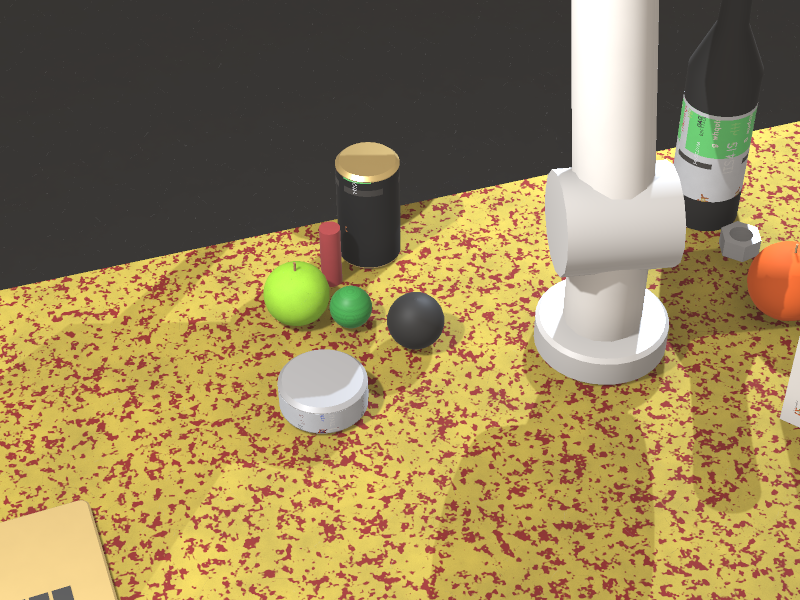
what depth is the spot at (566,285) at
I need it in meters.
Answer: About 1.41 meters.
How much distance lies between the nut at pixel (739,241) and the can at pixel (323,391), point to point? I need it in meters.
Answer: About 0.49 meters.
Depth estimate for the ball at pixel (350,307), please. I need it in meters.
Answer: About 1.44 meters.
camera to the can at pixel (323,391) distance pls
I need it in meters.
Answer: About 1.36 meters.
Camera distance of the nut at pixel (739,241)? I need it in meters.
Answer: About 1.54 meters.
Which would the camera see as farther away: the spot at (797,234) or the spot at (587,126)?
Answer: The spot at (797,234).
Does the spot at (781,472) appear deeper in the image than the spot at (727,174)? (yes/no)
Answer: No.
